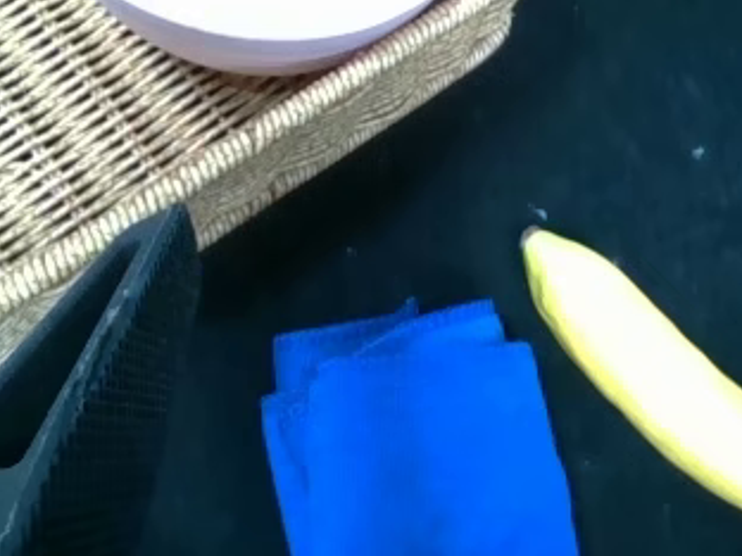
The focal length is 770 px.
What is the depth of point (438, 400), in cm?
24.0
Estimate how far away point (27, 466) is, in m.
0.071
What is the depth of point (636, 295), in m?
0.275
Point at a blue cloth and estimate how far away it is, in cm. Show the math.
Position in the image: (419, 476)
Edge pixels: (283, 517), (560, 469)
Size in the image = √((560 - 283)² + (517 - 469)²) = 281 px
Real size ≈ 9.1 cm
Depth = focal length · real size / size in the image = 770 · 9.1 / 281 = 24.9 cm
